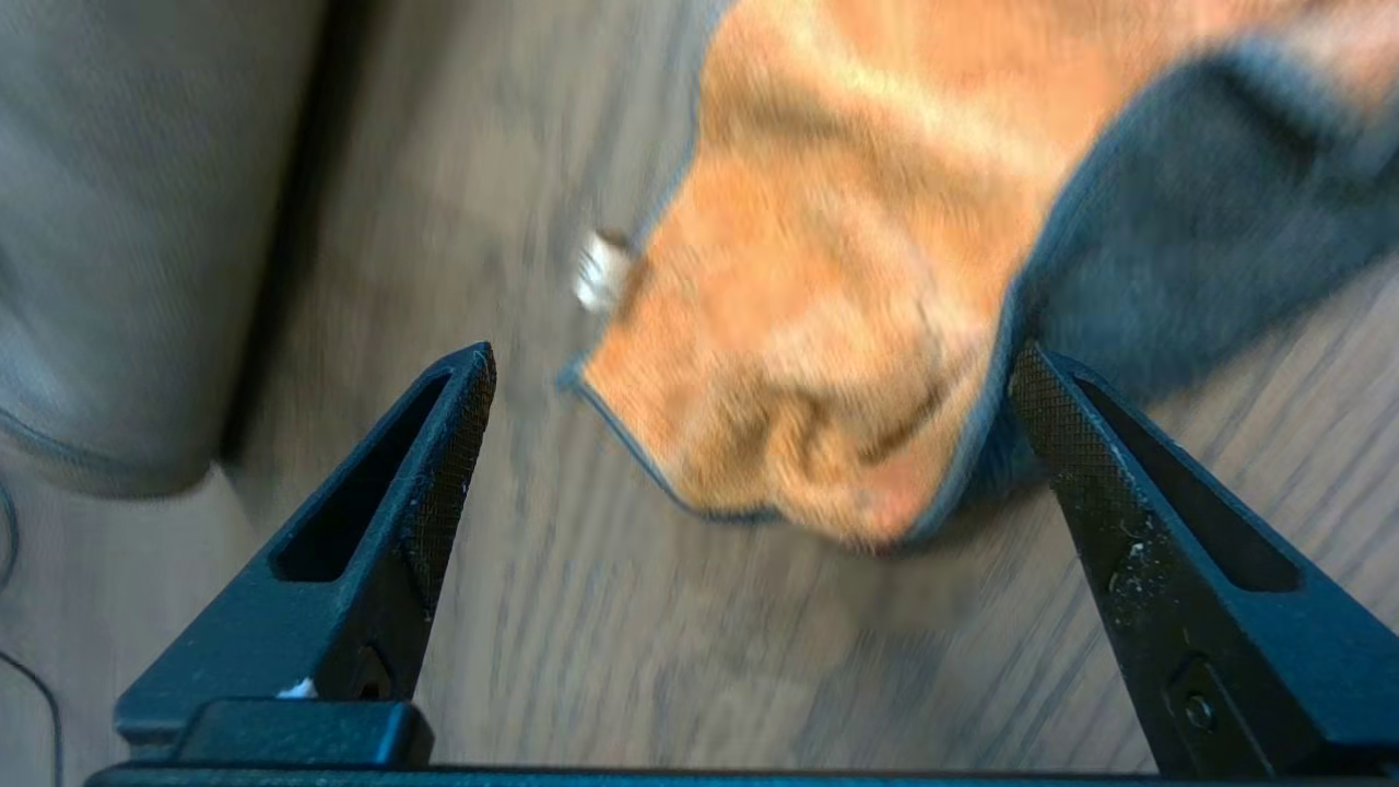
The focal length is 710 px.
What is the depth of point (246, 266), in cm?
36.1
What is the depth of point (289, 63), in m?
0.307
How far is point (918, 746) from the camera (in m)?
0.212
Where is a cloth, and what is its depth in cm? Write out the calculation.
Location: (944, 160)
Edges: (631, 273), (1348, 273)
Apparent span = 1348 - 631 = 717 px
True span ≈ 18.6 cm
Depth = focal length * true span / apparent span = 710 * 18.6 / 717 = 18.4 cm
